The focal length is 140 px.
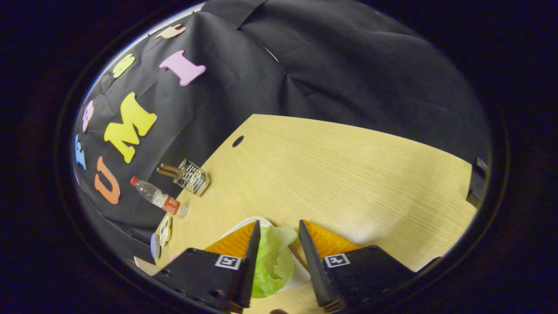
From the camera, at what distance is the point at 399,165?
12.4cm

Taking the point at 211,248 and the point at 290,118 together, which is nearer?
the point at 211,248

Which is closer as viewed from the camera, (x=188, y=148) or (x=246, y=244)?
(x=246, y=244)

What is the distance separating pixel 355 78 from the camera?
421 mm

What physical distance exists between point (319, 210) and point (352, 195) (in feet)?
0.143

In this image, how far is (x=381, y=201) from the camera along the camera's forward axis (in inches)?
4.54

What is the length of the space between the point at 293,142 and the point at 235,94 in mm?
592

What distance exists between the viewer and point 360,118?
607 millimetres

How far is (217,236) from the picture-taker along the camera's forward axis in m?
0.213

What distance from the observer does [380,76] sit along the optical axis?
12.67 inches

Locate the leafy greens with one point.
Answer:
[272,257]

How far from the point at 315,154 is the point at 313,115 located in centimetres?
73.4

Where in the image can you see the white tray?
(244, 224)

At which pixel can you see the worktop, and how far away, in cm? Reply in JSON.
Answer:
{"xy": [348, 174], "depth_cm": 16.2}

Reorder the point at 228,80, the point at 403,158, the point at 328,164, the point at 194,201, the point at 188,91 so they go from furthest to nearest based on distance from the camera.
the point at 228,80 > the point at 188,91 > the point at 194,201 > the point at 328,164 > the point at 403,158

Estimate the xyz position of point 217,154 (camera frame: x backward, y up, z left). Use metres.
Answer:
(-0.510, 0.020, 0.256)

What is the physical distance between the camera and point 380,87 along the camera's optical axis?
0.369 m

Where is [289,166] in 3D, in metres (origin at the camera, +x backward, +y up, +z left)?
(-0.235, -0.015, -0.011)

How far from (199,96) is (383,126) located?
3.032 feet

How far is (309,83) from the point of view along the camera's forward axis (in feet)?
2.093
